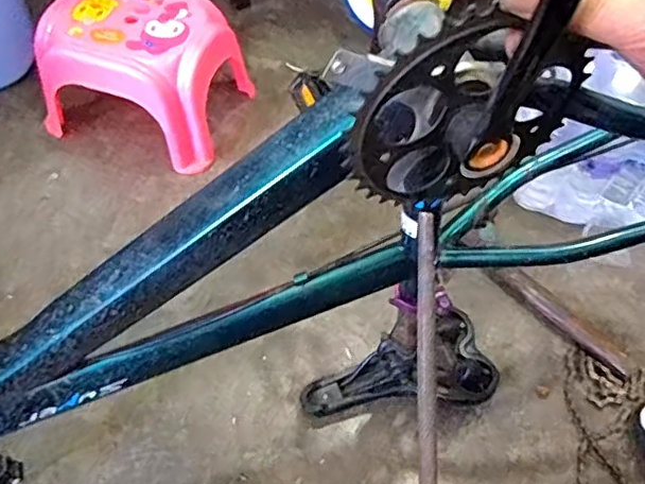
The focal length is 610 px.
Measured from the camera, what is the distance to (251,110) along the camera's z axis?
104.0 cm

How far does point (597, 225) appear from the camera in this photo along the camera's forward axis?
0.926 metres

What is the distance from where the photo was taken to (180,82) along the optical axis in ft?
2.957

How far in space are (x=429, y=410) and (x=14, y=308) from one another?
0.666 meters

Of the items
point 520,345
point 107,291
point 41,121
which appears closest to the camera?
point 107,291

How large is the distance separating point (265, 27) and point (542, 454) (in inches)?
34.97

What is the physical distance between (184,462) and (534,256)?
1.550 feet

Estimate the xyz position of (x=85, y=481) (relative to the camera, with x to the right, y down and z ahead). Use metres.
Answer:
(-0.270, 0.274, 0.707)

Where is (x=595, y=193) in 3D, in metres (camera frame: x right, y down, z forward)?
(0.420, -0.074, 0.915)

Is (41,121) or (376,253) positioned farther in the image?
(41,121)

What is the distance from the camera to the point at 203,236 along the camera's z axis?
398 millimetres

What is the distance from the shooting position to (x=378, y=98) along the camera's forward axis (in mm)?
298

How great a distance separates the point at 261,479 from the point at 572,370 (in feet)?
1.392

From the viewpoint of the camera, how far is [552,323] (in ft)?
2.703

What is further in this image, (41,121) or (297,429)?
(41,121)

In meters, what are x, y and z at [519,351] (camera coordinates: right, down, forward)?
(0.267, 0.149, 0.811)

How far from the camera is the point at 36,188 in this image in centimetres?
94.3

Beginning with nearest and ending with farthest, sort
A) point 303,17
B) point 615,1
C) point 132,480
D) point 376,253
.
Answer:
1. point 615,1
2. point 376,253
3. point 132,480
4. point 303,17

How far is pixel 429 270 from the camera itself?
338mm

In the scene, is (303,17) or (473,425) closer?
(473,425)

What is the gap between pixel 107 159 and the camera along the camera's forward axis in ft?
3.214

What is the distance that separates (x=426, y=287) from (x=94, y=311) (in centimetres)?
23.4

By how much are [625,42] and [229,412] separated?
2.066 feet
